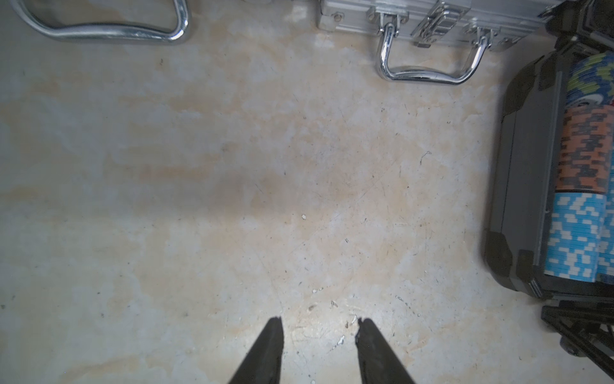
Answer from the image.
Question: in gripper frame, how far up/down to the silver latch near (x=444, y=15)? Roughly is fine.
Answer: up by 0.13 m

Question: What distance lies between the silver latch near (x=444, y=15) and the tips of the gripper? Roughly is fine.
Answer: about 0.23 m

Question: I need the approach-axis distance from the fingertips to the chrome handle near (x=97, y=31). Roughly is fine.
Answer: about 0.13 m

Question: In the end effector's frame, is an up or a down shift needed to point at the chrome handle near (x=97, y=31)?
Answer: up

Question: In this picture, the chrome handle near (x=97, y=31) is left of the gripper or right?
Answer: left

